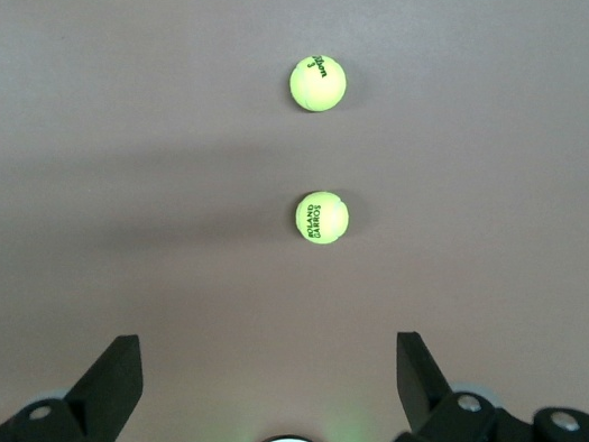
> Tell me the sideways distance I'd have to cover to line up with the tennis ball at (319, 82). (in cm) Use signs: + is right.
+3.9
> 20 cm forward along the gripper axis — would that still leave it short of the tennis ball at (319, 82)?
yes
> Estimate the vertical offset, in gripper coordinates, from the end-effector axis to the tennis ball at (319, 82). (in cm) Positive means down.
-13.6
